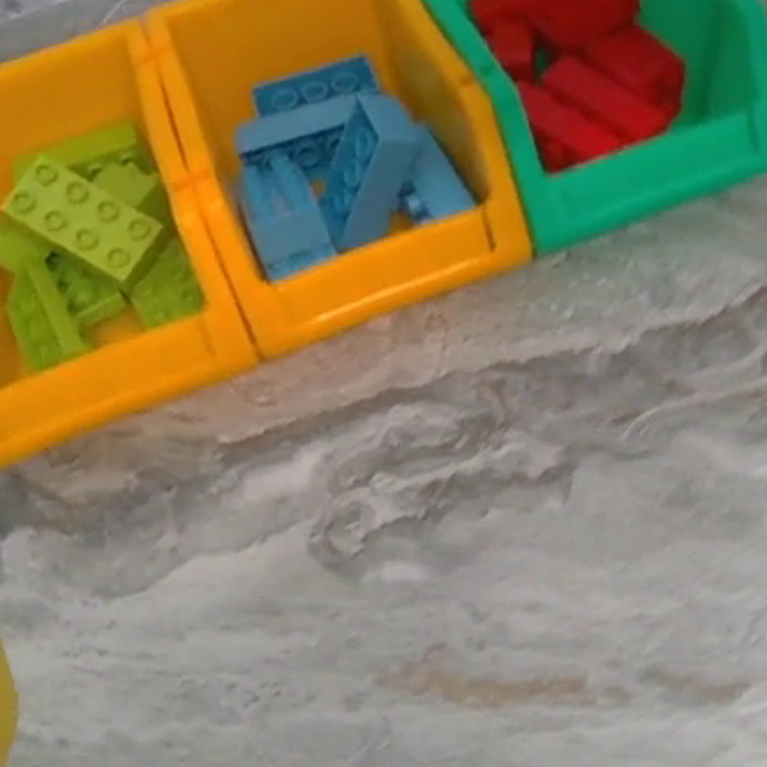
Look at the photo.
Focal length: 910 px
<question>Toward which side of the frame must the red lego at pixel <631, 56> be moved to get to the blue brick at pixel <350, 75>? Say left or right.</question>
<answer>left</answer>
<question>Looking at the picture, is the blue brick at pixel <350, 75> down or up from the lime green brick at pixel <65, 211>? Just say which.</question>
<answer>up</answer>
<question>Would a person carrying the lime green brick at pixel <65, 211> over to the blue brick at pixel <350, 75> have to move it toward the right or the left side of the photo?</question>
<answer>right</answer>
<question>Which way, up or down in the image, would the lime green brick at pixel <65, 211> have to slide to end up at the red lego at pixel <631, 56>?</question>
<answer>up</answer>
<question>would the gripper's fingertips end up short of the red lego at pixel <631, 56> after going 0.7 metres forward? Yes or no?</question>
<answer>no</answer>
